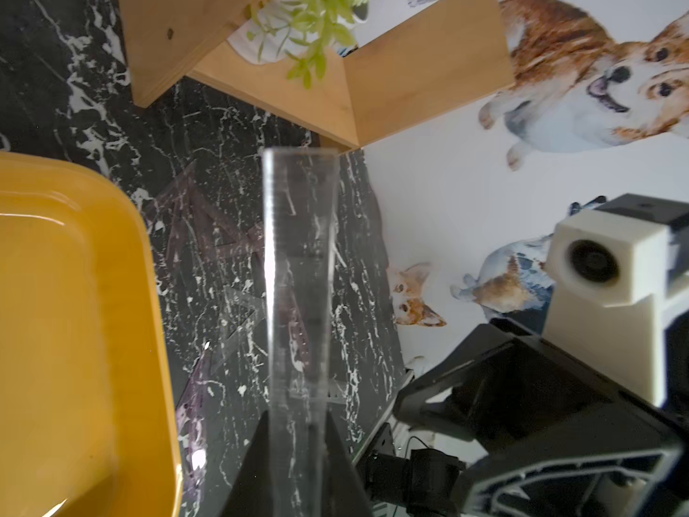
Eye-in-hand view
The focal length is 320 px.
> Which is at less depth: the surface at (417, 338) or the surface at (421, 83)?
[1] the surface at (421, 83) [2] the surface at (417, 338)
[1]
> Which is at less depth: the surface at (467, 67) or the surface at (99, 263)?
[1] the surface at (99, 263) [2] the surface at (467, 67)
[1]
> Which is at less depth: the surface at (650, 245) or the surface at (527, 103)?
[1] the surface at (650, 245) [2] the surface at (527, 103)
[1]
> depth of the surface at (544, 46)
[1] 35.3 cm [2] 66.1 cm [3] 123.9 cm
[2]
